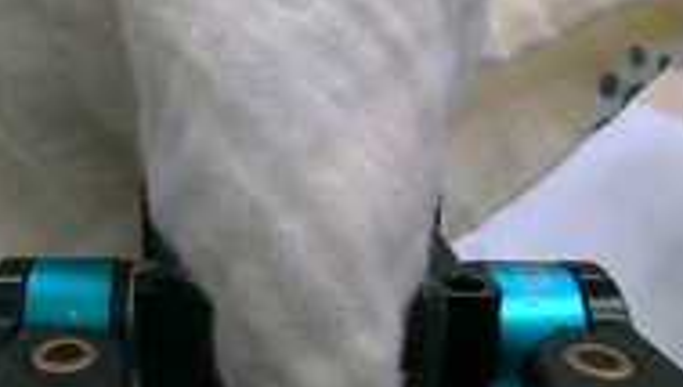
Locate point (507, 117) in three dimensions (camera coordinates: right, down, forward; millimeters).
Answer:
(30, -14, 151)

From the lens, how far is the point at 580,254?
0.392 m

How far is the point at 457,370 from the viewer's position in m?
0.085

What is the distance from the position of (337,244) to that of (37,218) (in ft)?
0.195

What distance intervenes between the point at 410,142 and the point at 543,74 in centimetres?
8.2

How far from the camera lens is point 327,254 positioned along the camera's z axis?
0.236ft

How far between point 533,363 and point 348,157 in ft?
0.087

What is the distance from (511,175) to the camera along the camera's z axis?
14.9cm

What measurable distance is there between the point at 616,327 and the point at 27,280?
2.48 inches

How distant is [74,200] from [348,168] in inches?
2.16

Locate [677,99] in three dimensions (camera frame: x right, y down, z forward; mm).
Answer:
(211, -60, 545)

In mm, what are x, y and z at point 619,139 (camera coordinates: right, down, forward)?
(155, -31, 478)

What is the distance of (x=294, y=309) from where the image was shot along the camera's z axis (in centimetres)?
7.1

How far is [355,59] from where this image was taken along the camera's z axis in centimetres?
7.9

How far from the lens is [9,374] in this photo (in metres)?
0.067

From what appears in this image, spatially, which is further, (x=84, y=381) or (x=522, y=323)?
(x=522, y=323)

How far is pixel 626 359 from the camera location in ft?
0.262

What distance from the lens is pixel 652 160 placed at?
466 mm

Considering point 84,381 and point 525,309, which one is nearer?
point 84,381
